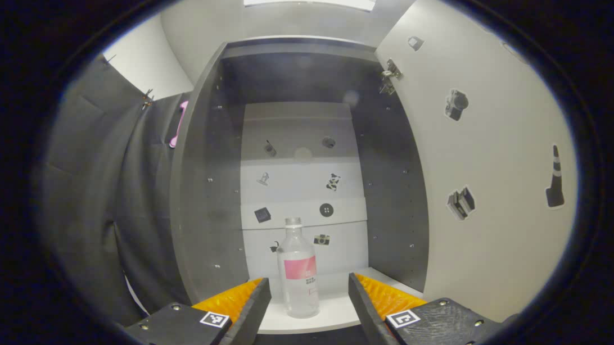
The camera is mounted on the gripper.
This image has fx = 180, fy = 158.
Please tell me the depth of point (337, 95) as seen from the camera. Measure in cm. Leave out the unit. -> 57.4
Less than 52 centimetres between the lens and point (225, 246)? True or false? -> true
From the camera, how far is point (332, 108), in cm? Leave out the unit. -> 64.7
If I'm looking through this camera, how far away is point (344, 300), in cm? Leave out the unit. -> 27.6
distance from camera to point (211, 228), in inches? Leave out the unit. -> 10.4
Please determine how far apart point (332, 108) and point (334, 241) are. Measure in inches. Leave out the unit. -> 21.1
